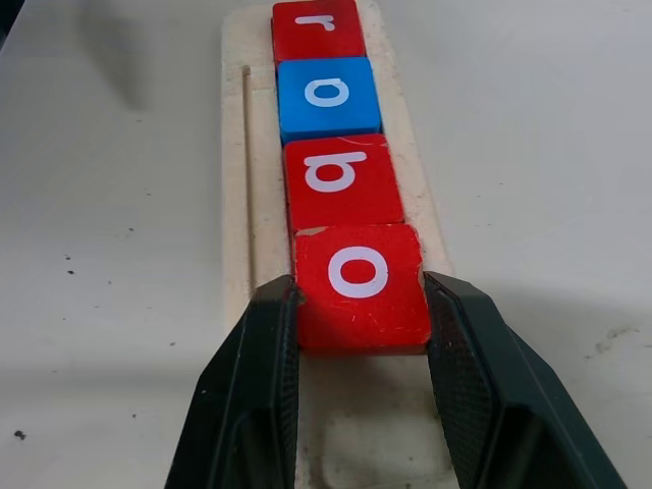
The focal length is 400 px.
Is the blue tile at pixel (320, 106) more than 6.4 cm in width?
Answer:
no
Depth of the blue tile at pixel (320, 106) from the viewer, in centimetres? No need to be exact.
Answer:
Its depth is about 12 cm.
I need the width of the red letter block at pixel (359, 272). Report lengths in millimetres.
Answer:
About 27 mm across.
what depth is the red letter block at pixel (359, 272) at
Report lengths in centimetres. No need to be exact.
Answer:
It's about 9 cm away.
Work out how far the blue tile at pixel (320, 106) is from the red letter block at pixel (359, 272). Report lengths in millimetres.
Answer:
59 mm or so.
